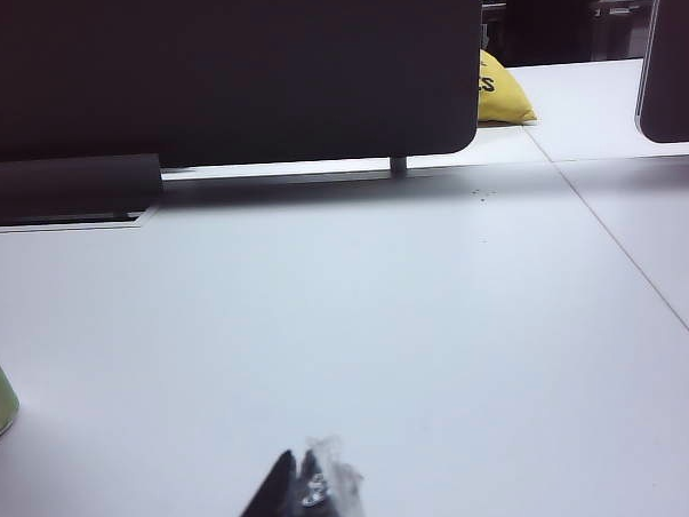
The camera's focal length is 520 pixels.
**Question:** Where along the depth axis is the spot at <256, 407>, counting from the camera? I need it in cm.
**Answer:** The depth is 33.3 centimeters.

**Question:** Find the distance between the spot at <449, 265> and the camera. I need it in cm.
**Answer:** Somewhere near 47.0 centimeters.

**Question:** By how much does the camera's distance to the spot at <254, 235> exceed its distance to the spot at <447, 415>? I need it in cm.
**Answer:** Something like 24.9 centimeters.

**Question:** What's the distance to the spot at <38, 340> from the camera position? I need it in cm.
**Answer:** 42.0 centimeters, roughly.

